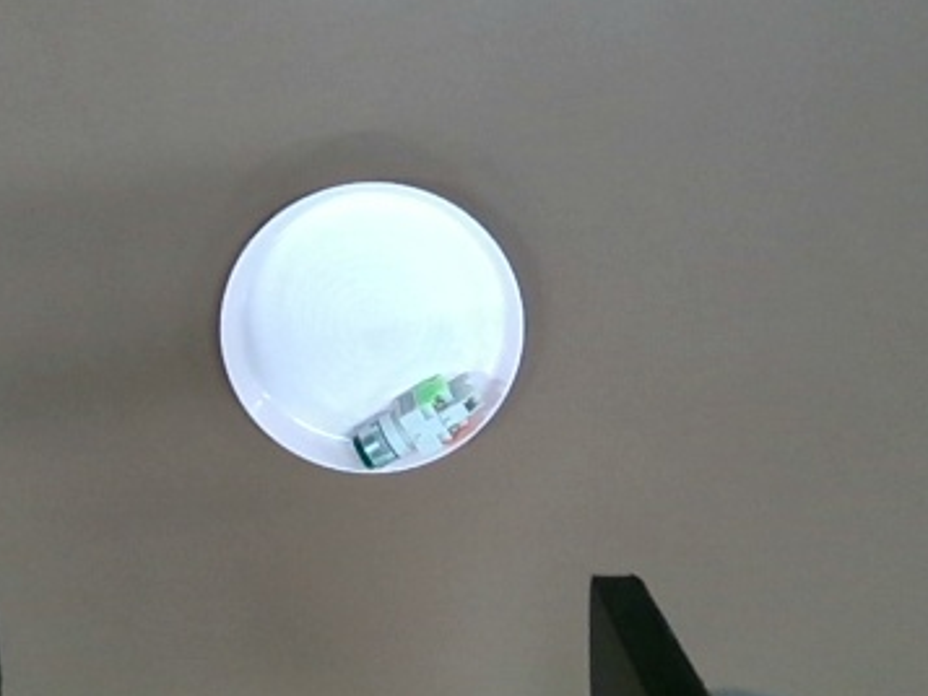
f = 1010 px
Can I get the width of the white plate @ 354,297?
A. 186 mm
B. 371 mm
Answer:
A
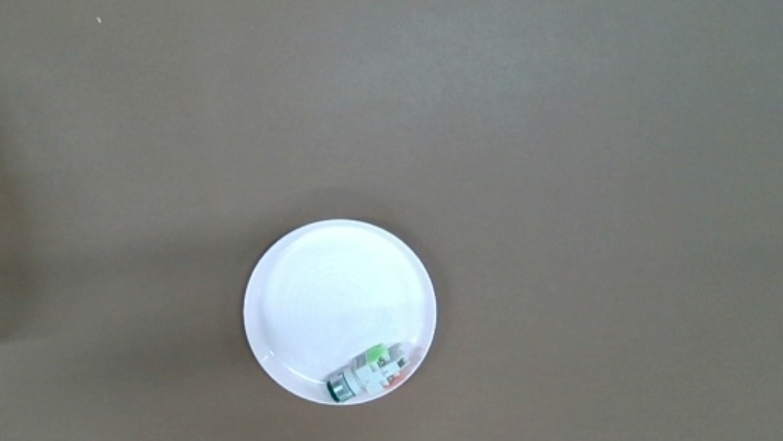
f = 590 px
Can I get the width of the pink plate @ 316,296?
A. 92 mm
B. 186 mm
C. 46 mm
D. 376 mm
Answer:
B
